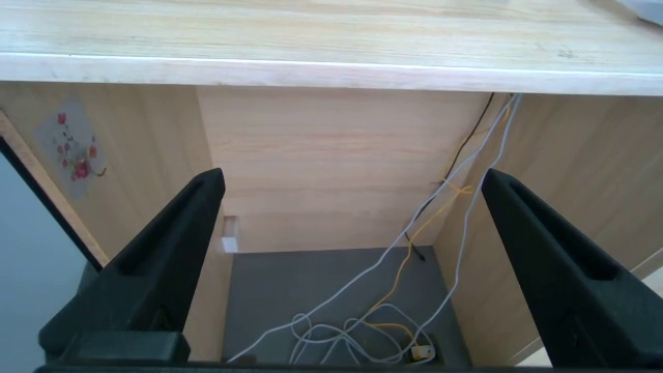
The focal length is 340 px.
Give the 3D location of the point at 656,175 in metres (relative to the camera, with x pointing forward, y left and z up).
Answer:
(0.505, -0.496, 0.037)

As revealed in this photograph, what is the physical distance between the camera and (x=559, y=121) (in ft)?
2.17

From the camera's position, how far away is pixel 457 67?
9.50 inches

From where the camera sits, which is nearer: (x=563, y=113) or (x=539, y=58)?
(x=539, y=58)

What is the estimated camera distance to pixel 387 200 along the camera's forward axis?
1.03 meters

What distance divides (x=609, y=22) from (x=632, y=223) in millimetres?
404

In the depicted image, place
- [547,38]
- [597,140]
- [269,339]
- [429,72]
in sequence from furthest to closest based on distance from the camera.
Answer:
[269,339]
[597,140]
[547,38]
[429,72]

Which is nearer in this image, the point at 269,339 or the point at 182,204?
the point at 182,204

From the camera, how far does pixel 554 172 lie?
2.243 ft

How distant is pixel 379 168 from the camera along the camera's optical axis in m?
0.93

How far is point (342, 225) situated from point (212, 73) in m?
0.90

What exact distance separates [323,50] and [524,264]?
0.20 meters

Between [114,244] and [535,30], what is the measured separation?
476 millimetres

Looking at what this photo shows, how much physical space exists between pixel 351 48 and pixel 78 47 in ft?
0.61

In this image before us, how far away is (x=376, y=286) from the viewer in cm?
111.8

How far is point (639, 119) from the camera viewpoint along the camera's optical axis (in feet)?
1.71

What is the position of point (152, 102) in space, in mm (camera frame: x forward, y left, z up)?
(492, 259, 142)

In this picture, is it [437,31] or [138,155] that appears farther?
[138,155]

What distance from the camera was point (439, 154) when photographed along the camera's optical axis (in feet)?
2.99

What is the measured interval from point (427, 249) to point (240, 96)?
2.723 ft

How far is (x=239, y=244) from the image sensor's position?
3.649 feet

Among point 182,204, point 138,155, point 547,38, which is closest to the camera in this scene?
point 182,204

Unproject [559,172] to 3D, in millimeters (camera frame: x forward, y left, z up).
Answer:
(670, -463, 54)
